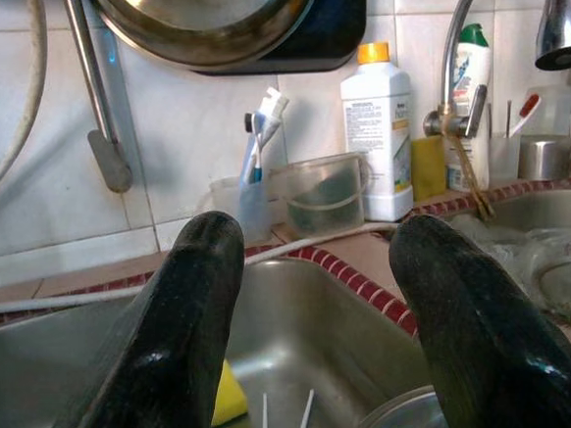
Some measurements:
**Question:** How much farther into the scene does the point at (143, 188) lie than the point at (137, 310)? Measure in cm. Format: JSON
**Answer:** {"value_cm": 42.6}

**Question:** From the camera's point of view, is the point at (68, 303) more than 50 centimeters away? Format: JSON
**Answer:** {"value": false}

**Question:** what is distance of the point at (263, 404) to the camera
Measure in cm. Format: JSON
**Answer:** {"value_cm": 43.5}

